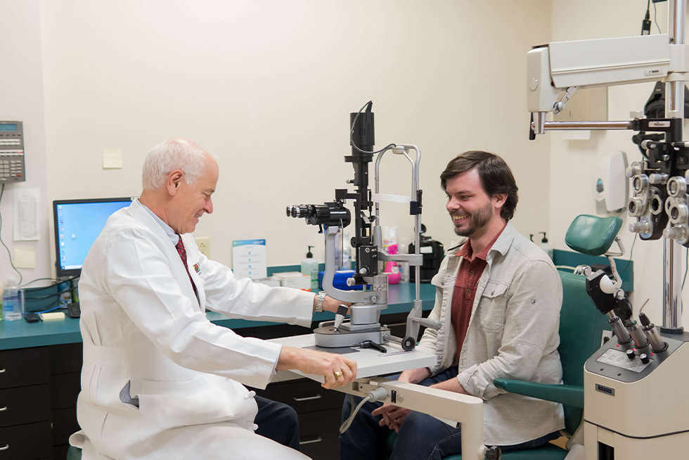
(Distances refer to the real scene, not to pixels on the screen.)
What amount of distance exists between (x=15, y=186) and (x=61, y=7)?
837 mm

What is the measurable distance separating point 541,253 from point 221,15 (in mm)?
2027

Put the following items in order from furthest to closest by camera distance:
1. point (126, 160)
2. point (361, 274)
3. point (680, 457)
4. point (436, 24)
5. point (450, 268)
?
1. point (436, 24)
2. point (126, 160)
3. point (450, 268)
4. point (361, 274)
5. point (680, 457)

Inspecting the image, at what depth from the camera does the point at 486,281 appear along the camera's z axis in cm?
230

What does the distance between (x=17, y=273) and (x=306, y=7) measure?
192 cm

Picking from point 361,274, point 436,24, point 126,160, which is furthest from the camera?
point 436,24

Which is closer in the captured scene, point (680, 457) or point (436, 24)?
point (680, 457)

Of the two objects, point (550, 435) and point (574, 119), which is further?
point (574, 119)

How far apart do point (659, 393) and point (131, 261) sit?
1380mm

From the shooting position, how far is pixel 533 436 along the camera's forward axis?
216cm

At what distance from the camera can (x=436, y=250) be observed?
373 cm

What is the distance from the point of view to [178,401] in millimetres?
1857

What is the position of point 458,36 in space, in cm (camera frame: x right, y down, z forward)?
(65, -110, 391)

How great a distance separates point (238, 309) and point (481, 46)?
2384mm

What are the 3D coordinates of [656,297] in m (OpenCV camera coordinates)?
(1.59, 0.35, 3.50)

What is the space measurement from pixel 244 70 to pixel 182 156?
1.64 meters

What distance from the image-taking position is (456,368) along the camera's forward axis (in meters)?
2.49

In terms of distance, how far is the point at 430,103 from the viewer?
388 centimetres

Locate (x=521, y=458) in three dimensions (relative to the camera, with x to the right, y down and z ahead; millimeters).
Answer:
(534, 689, 2064)

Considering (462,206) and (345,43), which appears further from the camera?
(345,43)

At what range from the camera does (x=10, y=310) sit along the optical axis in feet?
9.64

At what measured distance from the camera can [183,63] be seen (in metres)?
3.34

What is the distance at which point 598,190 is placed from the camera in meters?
3.66
